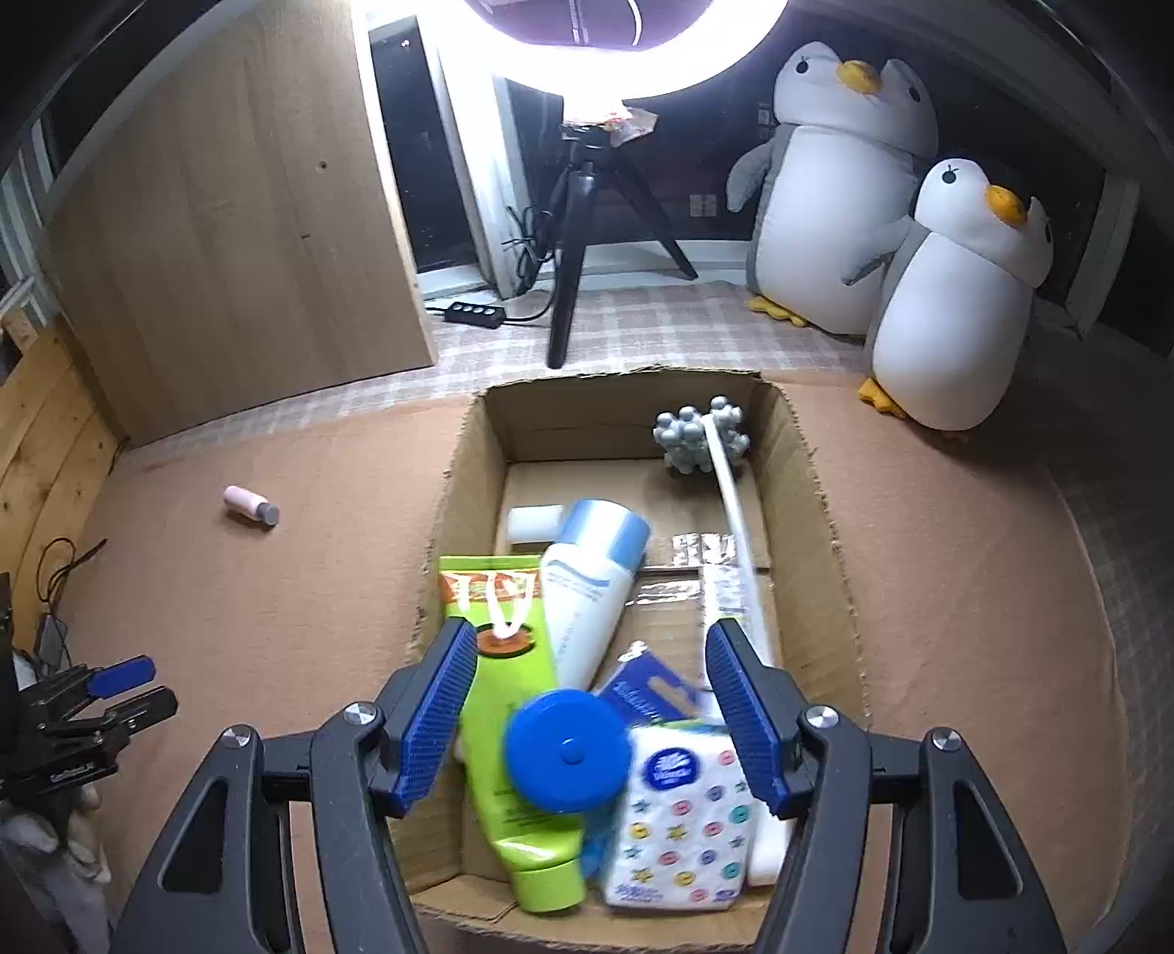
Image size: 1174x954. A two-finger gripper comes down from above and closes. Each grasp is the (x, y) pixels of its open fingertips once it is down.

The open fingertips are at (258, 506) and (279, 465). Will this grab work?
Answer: No

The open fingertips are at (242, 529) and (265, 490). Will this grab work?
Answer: Yes

